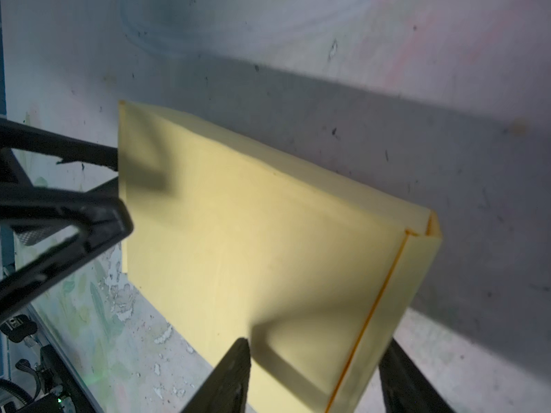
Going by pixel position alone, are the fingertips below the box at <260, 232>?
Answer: yes
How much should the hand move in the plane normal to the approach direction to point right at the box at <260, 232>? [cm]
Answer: 1.8 centimetres to the left, 4.2 centimetres up
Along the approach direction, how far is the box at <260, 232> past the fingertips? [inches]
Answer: around 0.6 inches
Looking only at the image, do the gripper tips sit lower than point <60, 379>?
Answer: no
